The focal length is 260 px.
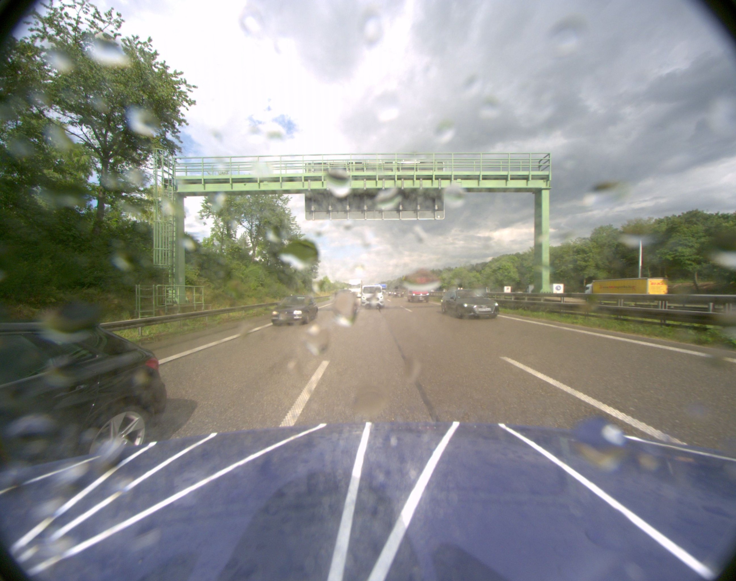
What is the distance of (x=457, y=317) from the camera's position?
43.4 feet

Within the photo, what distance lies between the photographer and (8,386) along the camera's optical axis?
1.90 meters

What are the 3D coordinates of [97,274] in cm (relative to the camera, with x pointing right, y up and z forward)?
(-1288, 90, 1224)

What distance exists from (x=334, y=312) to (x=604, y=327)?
609 inches

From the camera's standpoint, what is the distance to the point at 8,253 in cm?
1002

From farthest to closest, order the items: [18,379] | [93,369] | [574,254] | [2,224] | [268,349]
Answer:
[574,254], [2,224], [268,349], [93,369], [18,379]

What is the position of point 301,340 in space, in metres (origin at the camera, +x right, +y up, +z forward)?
(-2.36, -1.64, 8.98)

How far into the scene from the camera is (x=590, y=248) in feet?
233

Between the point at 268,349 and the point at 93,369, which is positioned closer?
the point at 93,369

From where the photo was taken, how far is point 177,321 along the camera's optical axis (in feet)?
36.5

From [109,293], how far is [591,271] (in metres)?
87.5

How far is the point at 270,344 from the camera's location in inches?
330

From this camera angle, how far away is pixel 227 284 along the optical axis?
2292 centimetres

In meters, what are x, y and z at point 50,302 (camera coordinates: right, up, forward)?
(-12.14, -0.34, 9.83)

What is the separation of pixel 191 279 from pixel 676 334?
24041mm

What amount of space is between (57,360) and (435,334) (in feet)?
28.8

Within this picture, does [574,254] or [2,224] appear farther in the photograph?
[574,254]

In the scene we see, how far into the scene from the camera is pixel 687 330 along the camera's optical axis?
7.13 meters

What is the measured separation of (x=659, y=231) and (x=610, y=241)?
14.8 metres

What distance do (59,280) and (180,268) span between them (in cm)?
447

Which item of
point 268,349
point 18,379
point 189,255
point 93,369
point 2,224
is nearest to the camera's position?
point 18,379

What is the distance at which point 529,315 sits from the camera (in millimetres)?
12513

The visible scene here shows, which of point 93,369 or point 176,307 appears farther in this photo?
point 176,307
